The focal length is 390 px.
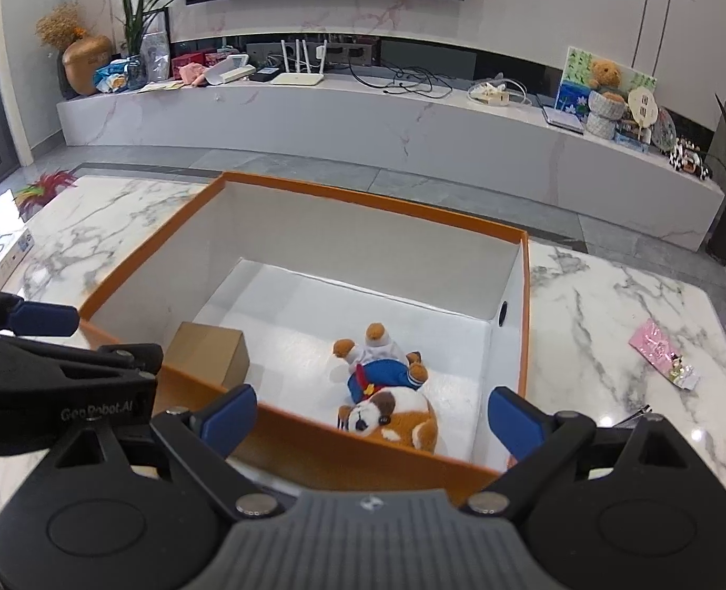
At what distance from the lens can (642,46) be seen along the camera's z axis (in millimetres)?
1004

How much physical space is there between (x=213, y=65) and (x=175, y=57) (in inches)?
12.73

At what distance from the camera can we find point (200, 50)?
61.28 inches

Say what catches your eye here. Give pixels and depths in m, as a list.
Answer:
- pink packet (665, 352): 0.358 m
- brown cardboard carton (212, 350): 0.297 m

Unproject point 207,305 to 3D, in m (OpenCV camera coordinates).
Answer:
(-0.163, 0.010, 0.392)

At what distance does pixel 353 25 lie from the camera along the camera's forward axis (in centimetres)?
133.6

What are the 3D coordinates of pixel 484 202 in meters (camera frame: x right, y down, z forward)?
(0.438, -0.334, 1.354)

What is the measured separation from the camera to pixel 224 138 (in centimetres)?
156.6

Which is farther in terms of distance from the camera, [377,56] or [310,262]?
[377,56]

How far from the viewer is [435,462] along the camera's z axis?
17.2 centimetres

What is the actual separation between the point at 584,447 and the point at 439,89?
1.547 metres

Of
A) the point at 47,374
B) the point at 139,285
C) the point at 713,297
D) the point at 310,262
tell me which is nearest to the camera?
the point at 47,374

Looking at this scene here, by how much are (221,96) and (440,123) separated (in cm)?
90.4

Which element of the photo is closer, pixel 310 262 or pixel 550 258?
pixel 310 262

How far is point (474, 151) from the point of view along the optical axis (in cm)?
133.2

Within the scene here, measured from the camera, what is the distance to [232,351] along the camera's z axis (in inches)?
11.73

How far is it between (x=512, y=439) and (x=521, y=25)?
158.0cm

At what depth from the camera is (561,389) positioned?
13.12 inches
